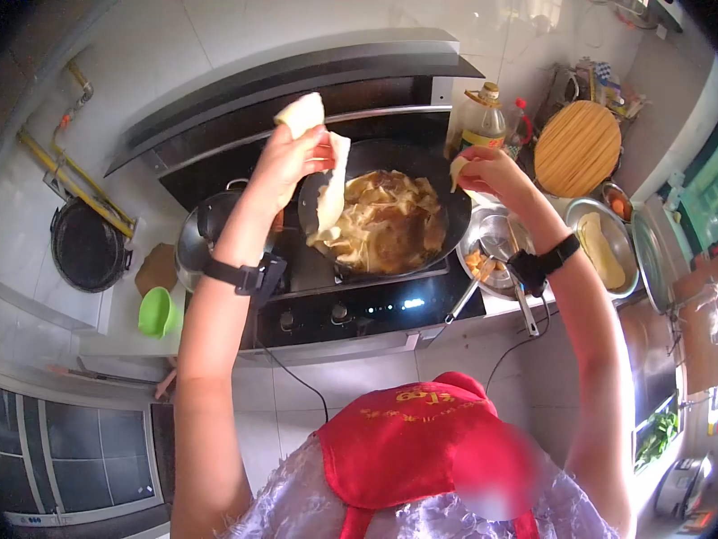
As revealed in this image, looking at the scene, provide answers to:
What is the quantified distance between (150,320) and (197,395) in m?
0.649

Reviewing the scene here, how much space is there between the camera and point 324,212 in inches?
15.56

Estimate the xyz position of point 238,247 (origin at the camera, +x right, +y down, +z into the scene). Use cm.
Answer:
(-13.3, -2.6, 28.6)

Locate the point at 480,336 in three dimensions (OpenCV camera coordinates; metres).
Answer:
(0.624, 0.335, 1.290)

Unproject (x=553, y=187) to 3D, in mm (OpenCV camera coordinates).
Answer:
(640, -278, 723)

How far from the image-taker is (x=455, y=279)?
2.352 feet

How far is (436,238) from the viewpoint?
647mm

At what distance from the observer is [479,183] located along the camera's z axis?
37.1cm

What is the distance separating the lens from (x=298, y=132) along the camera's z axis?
1.045ft

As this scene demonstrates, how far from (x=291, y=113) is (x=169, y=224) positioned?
0.811 m

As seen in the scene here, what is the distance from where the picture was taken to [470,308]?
0.654m

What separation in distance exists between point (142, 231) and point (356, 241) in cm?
83.9

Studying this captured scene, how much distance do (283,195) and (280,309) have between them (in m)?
0.425

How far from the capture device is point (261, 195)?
0.281 meters

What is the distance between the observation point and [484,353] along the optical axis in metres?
1.292

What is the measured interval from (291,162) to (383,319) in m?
0.499

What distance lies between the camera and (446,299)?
0.710 metres

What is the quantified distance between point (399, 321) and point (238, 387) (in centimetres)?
123.4
